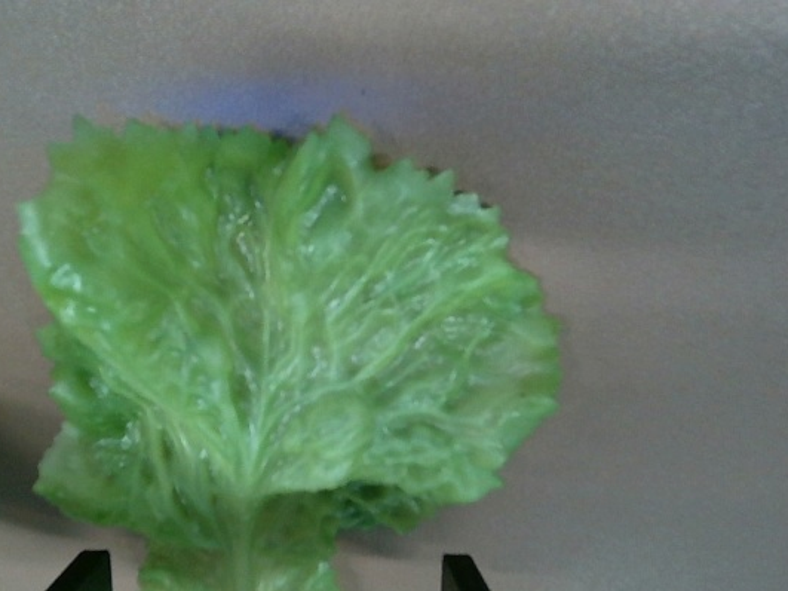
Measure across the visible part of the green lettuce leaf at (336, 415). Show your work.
True size ≈ 11.6 cm
Edge pixels: (65, 417), (546, 414)
Apparent size = sqrt((546 - 65)^2 + (417 - 414)^2) = 481 px
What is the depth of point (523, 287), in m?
0.12
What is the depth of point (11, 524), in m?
0.18
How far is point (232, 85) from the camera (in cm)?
10.9
